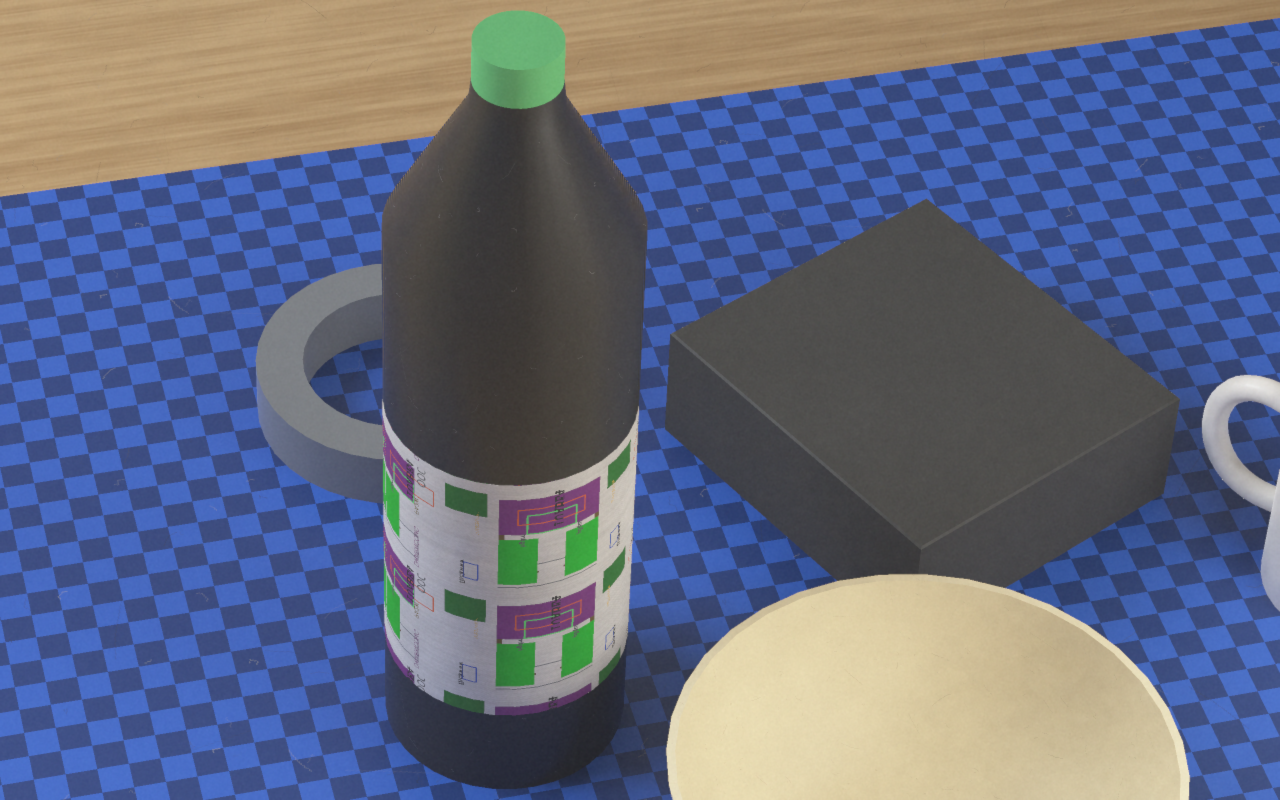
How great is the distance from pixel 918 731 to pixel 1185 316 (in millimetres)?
276

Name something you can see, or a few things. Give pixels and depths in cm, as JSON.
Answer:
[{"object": "box", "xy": [919, 409], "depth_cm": 158.4}]

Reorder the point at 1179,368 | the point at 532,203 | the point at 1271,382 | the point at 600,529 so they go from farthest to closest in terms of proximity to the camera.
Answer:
the point at 1179,368, the point at 1271,382, the point at 600,529, the point at 532,203

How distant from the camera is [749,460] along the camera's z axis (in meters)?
1.604

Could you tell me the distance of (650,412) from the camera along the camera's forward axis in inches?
65.11

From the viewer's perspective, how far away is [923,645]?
1.507 meters

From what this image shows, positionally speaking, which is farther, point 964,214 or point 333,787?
point 964,214

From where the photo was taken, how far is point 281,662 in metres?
1.550

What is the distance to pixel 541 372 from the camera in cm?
136.8

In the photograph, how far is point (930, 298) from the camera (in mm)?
1630

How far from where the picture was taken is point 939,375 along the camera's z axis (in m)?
1.598

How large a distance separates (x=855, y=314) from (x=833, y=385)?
0.041 m

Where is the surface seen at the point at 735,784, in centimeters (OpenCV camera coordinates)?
(3.4, 13.6, 148.0)

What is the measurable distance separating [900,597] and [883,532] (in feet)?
0.179

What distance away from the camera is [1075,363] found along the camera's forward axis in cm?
160.6

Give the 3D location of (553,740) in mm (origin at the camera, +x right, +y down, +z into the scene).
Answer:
(-31, 122, 1497)

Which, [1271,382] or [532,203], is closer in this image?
[532,203]

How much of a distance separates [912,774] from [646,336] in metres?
0.256
